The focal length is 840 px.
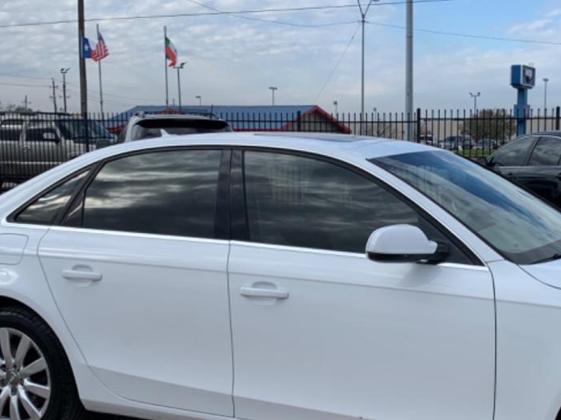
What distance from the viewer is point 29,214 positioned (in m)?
4.44

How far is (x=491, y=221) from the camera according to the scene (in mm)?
3552

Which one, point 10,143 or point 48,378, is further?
point 10,143

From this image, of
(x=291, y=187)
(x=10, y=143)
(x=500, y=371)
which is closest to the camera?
(x=500, y=371)

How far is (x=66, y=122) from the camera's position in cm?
2005

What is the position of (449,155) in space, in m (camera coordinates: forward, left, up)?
(4.39, -0.89, 0.29)

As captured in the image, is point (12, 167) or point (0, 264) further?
point (12, 167)

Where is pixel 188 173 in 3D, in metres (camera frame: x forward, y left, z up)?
(4.08, 0.43, 0.17)

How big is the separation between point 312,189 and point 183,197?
0.66 metres

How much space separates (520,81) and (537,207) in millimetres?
22669

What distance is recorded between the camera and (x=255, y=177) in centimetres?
390

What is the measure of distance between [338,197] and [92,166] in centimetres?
139

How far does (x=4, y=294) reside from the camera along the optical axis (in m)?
4.30

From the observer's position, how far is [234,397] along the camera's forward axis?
3.72m

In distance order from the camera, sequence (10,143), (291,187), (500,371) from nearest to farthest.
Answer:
(500,371) → (291,187) → (10,143)

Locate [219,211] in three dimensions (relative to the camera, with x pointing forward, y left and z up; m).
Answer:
(3.90, 0.27, -0.01)

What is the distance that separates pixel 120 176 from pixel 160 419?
1203 mm

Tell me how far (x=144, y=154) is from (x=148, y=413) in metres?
1.26

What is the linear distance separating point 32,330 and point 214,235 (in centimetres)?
109

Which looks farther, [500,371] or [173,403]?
[173,403]

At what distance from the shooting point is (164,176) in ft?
13.6

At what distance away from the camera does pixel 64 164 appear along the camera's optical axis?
4527 millimetres

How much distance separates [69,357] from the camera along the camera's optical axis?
419cm
